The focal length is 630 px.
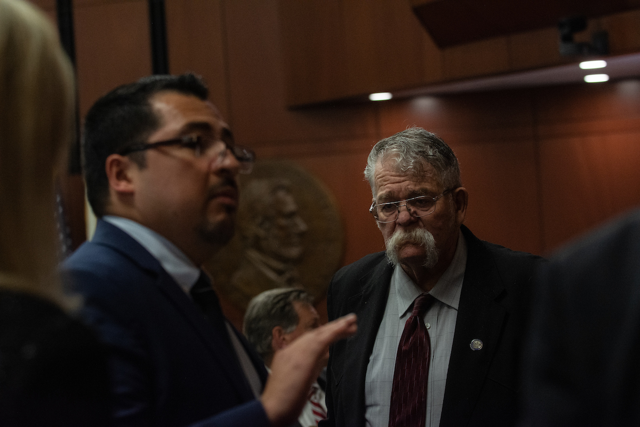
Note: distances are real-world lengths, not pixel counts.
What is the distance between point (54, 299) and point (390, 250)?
1.39 m

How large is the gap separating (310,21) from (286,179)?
1.47 m

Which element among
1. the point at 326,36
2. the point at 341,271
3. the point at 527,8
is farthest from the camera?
the point at 326,36

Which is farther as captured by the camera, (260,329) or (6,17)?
(260,329)

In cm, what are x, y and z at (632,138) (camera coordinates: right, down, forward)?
(265, -63, 535)

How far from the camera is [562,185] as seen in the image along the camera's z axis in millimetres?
5438

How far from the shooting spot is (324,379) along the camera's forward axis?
10.6ft

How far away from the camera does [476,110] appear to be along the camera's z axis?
557 centimetres

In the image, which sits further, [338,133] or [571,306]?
[338,133]

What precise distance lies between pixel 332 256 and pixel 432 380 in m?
3.95

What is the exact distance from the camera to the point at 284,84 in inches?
239

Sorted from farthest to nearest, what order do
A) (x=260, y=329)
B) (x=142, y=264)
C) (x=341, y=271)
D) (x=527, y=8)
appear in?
(x=527, y=8), (x=260, y=329), (x=341, y=271), (x=142, y=264)

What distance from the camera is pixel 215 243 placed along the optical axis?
1.54 metres

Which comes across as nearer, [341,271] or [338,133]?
[341,271]

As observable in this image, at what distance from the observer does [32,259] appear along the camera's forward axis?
0.82 m

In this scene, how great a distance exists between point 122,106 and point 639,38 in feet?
12.1

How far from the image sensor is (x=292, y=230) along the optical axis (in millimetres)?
5949

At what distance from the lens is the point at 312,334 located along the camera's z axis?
4.27 ft

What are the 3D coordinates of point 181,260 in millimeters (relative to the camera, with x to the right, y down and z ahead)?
(-337, 114, 1531)

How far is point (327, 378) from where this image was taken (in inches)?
86.0

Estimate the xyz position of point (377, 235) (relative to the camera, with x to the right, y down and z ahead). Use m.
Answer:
(0.24, 0.09, 2.60)

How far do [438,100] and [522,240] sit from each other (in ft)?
4.73

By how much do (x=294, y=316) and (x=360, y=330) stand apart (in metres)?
1.15
